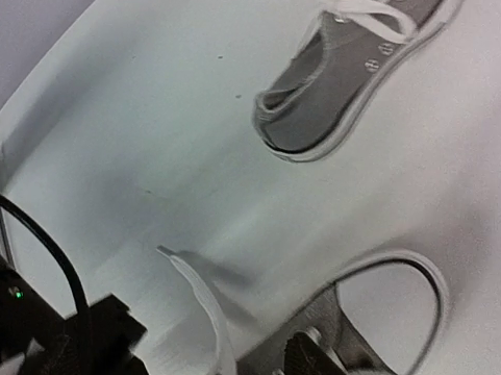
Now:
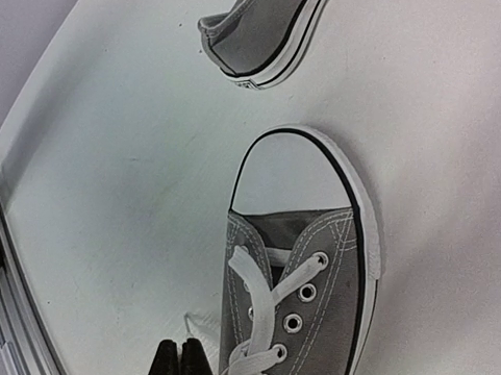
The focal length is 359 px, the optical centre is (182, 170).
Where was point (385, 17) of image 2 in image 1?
[433, 123]
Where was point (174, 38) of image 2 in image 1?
[211, 70]
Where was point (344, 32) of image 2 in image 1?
[389, 127]
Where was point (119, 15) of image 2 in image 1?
[152, 20]
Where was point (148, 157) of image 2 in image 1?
[164, 195]
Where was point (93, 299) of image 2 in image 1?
hidden
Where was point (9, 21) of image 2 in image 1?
out of view
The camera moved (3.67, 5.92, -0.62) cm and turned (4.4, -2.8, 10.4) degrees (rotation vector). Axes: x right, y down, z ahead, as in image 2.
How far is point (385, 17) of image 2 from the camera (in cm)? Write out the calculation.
Same point in image 1: (433, 123)
Lens distortion: too large to triangulate
Depth by eye ≈ 21.3 cm
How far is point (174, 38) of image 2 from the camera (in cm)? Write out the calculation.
Same point in image 1: (211, 70)
Lens distortion: too large to triangulate
Depth by eye ≈ 34.8 cm
